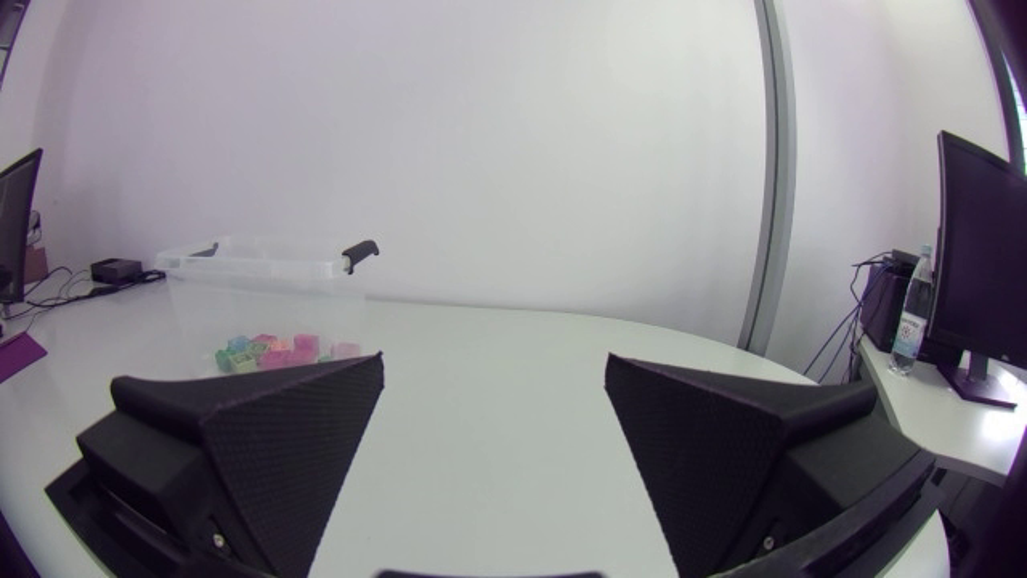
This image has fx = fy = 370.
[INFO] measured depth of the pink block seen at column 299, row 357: 363 mm
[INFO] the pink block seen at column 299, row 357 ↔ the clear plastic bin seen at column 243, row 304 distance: 89 mm
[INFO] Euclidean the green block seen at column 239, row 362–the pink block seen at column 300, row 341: 113 mm
